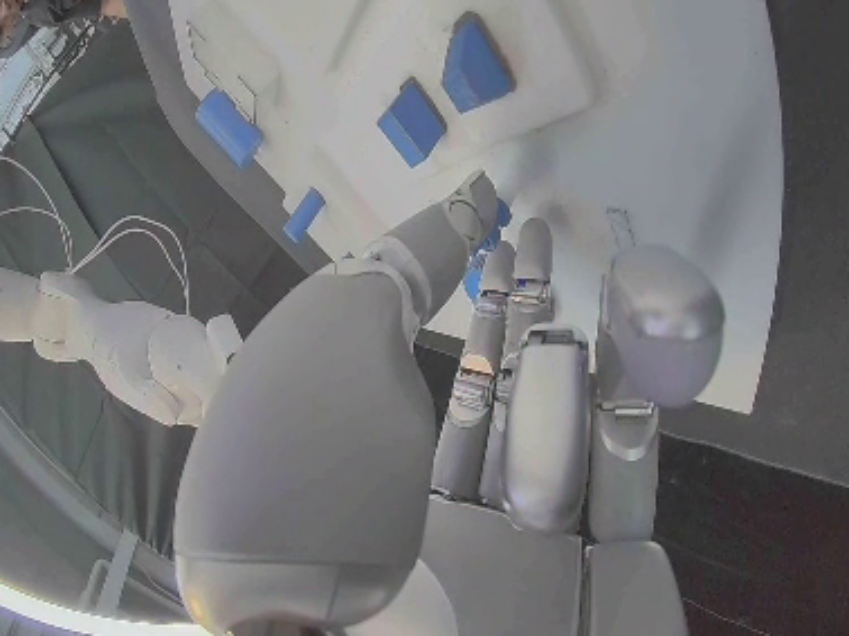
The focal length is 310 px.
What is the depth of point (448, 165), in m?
0.131
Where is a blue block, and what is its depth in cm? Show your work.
Pixel: (414, 124)
Endpoints: (396, 102), (432, 147)
Size in pixels = sqrt((432 - 396)^2 + (147 - 102)^2) = 58 px
Actual size ≈ 2.0 cm
Distance from the camera = focal length * actual size / size in pixels = 310 * 2.0 / 58 = 10.7 cm
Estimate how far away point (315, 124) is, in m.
0.181
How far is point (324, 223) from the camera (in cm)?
28.4
